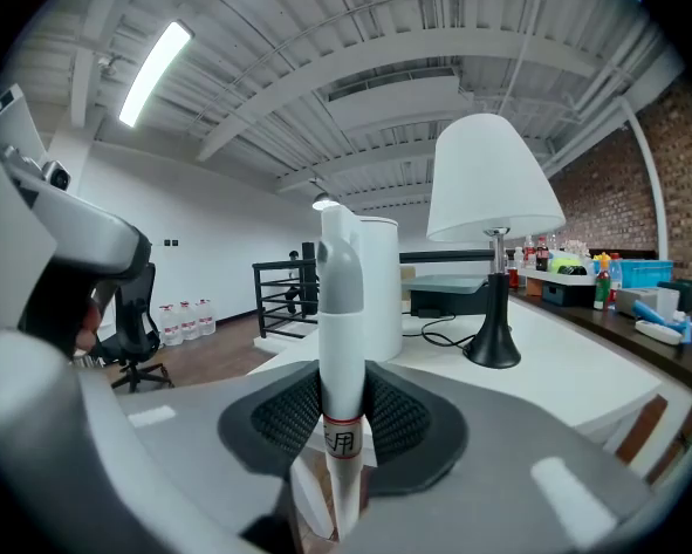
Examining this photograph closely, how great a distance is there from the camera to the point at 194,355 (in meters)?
1.539

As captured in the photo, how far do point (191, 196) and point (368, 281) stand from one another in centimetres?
318.1

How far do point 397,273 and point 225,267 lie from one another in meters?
3.178

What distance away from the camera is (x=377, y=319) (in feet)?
0.783

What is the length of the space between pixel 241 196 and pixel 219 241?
963mm

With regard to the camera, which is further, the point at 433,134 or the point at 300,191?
the point at 300,191

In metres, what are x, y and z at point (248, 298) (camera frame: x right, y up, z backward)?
(-1.820, -0.394, -3.070)

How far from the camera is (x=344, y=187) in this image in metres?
4.325

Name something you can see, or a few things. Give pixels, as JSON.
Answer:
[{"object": "small red-edged label", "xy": [341, 440]}]

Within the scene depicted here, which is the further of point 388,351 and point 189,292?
point 189,292

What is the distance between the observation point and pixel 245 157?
257.4 cm

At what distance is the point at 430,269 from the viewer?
4.828 metres

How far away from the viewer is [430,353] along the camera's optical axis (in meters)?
0.263

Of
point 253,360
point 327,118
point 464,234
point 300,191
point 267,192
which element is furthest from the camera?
point 300,191

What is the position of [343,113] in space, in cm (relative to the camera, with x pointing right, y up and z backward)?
(-3.4, 183.8, -156.1)

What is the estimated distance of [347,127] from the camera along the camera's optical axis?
5.873 ft

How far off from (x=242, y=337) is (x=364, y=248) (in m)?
2.506

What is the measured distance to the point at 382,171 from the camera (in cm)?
350.6
